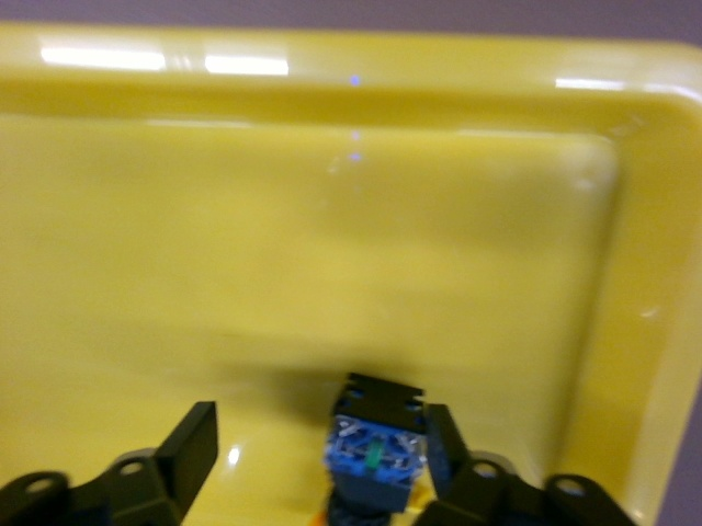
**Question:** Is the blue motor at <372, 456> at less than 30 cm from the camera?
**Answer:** yes

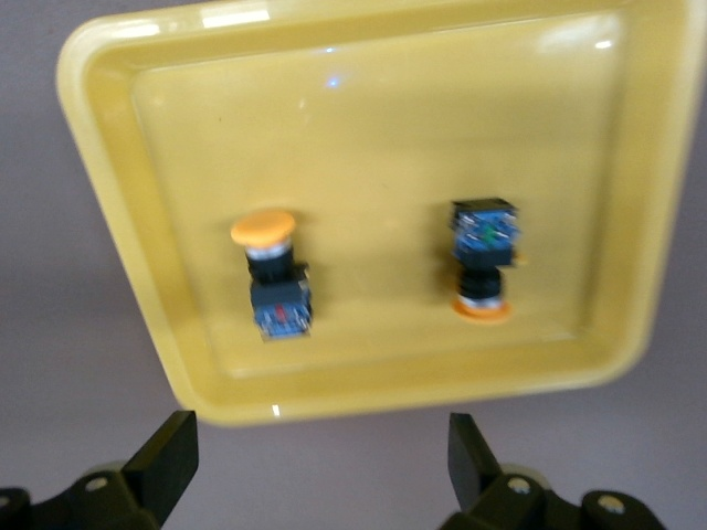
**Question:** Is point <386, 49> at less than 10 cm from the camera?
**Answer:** no

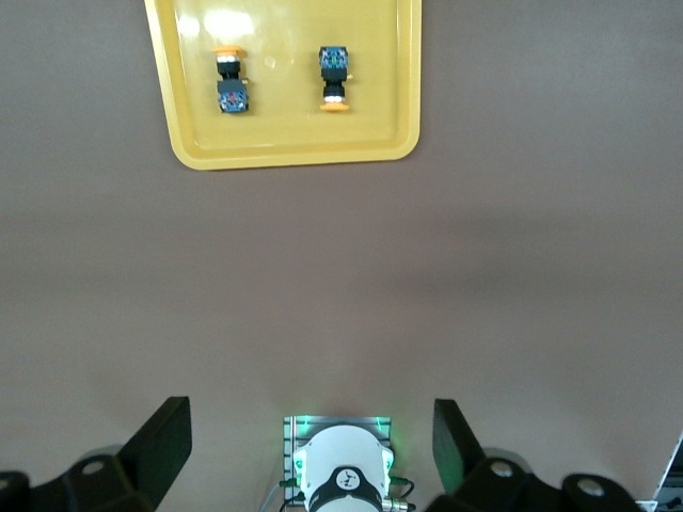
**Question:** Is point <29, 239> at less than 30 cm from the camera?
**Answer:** no

